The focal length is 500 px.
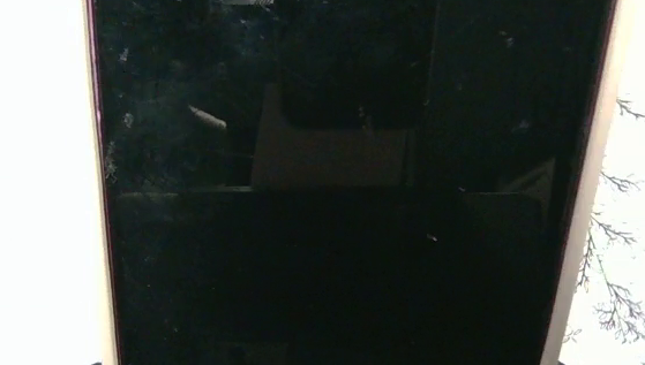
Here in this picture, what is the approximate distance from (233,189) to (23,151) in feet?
1.62

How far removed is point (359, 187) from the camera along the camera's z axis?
8.3 cm

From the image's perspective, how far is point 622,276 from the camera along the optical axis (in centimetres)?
22.1

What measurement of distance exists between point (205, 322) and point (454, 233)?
0.04 m

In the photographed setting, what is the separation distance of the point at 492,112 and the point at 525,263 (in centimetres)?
2.7

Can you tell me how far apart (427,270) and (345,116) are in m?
0.03

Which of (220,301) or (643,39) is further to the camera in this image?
(643,39)

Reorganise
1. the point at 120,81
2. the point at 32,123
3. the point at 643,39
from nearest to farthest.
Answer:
the point at 120,81 < the point at 643,39 < the point at 32,123

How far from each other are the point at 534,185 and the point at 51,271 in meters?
0.55

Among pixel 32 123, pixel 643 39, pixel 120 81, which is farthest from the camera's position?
pixel 32 123

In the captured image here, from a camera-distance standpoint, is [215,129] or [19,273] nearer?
[215,129]

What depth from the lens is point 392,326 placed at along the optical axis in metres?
0.09

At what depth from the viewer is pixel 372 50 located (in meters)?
0.08

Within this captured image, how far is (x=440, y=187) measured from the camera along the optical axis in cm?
8.3

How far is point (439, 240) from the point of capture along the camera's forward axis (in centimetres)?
8.5

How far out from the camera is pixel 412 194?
8.3 centimetres

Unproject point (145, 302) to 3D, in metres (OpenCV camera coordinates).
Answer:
(-0.029, 0.020, 0.080)

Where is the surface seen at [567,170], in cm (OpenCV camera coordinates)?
(3.9, -0.2, 8.1)

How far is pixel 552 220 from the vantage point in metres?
0.08

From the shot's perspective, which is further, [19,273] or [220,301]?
[19,273]

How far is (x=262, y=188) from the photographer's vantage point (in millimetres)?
82

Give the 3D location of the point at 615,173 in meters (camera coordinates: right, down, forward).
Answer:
(0.128, -0.004, 0.219)
